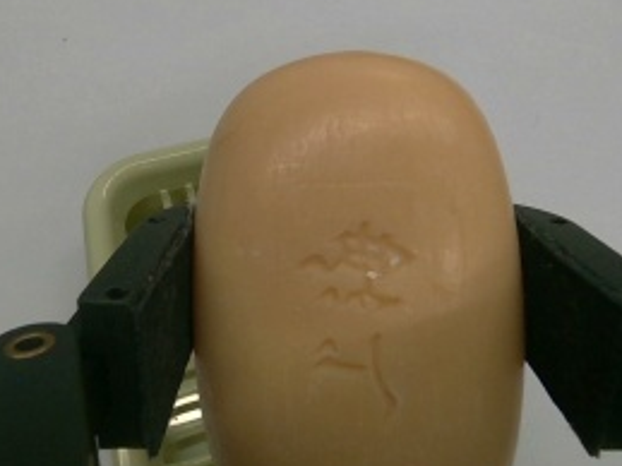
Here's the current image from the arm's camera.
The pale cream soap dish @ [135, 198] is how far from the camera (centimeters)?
17 centimeters

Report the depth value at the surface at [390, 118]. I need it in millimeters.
80 millimeters

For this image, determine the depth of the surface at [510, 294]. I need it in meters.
0.08 meters

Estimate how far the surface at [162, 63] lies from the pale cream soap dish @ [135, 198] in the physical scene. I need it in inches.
3 inches

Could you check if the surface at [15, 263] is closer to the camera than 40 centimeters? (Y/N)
Y

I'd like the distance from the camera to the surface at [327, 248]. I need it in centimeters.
8 centimeters

